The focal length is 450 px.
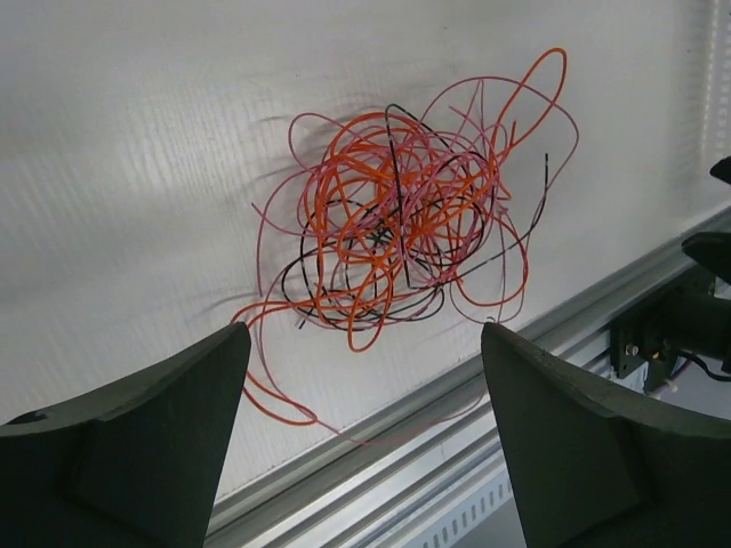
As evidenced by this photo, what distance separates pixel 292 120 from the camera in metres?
0.23

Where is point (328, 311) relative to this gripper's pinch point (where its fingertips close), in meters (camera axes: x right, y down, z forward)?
(-0.022, 0.000, 0.113)

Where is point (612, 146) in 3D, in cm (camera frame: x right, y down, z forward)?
(20.5, -11.3, 37.3)

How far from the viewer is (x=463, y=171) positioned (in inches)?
11.25

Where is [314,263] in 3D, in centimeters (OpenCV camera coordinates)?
(-3.0, -1.0, 25.1)

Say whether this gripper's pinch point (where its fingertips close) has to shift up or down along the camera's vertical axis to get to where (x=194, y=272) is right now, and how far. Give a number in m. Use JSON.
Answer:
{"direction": "up", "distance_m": 0.021}

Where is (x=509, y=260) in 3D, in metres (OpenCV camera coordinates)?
(0.107, -0.015, 0.337)

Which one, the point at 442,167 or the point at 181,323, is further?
the point at 442,167

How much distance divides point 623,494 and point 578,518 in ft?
0.06

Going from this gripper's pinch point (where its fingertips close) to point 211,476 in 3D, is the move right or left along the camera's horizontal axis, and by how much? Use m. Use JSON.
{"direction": "left", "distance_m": 0.039}

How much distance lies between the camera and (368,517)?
32.2cm

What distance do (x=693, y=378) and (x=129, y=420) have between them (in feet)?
2.25

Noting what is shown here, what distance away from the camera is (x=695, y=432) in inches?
2.36

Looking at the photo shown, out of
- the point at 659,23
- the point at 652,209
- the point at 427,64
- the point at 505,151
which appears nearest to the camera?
the point at 427,64

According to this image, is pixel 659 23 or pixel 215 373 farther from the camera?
pixel 659 23

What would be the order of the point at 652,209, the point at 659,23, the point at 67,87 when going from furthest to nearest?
the point at 652,209
the point at 659,23
the point at 67,87

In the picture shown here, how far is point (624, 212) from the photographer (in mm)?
406

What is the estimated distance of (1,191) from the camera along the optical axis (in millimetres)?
171

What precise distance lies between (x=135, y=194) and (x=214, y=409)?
124 mm

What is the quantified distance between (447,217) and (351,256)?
0.215 ft

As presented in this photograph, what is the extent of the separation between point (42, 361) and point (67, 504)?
16.3 cm

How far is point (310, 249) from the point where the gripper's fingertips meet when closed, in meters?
0.11

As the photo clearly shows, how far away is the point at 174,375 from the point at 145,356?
0.437 ft

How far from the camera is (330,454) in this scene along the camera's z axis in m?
0.29

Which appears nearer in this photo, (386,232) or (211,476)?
(211,476)

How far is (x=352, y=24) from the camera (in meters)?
0.23

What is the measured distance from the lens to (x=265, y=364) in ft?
0.82
